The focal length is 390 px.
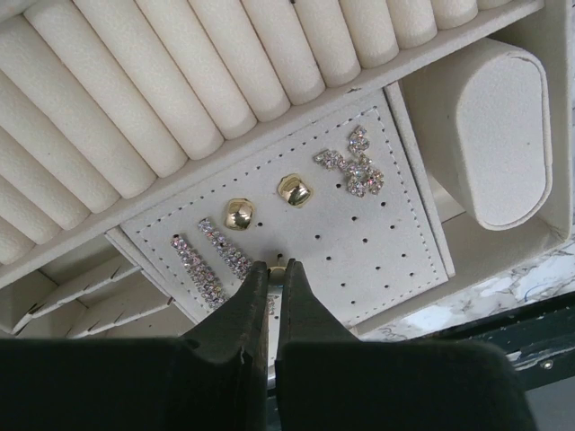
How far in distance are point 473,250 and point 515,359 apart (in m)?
0.28

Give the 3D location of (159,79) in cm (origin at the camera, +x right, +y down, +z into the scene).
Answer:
(-3.9, -4.1, 11.9)

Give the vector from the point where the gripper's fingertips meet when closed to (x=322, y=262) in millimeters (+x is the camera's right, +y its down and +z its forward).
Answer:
(17, -1, 9)

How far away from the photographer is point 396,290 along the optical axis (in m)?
0.17

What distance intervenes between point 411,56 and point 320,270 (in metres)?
0.09

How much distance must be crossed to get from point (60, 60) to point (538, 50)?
146 mm

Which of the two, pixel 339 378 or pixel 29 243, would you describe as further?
pixel 29 243

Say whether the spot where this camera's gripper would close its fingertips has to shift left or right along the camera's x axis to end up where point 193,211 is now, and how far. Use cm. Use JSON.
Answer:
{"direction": "left", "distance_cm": 3.0}

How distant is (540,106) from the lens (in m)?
0.12

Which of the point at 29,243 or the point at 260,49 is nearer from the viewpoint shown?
the point at 260,49

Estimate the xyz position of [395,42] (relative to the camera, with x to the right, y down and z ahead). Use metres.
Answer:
(0.035, -0.055, 0.124)

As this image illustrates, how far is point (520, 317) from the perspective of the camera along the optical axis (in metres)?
0.34

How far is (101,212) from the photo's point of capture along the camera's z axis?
139 mm

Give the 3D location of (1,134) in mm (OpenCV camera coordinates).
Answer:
(-87, -25, 120)

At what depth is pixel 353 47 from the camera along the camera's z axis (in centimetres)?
12.4

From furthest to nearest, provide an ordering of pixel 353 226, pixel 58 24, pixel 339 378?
pixel 353 226, pixel 58 24, pixel 339 378

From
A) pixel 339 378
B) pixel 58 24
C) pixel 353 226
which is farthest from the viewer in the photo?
pixel 353 226

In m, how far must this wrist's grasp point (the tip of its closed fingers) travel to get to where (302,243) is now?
0.01

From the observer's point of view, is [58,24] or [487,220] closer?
[58,24]

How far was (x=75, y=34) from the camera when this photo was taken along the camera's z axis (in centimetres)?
10.9

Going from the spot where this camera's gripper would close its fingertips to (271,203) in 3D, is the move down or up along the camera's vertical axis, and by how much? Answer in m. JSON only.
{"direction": "up", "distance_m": 0.025}

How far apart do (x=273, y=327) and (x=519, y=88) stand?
106mm

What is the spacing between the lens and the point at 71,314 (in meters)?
0.18

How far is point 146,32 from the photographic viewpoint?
0.11 m

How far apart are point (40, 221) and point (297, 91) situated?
0.10 m

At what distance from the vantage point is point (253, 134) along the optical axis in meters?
0.13

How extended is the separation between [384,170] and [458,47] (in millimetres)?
45
